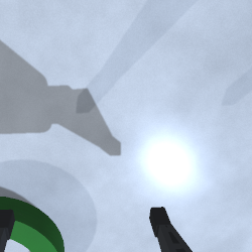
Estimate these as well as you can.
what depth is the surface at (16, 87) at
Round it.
It's about 7 inches away.
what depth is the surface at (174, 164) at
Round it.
It's about 8 inches away.
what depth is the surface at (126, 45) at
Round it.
It's about 7 inches away.
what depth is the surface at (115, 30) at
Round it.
It's about 7 inches away.
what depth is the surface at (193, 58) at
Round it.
It's about 7 inches away.
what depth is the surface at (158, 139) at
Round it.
It's about 8 inches away.
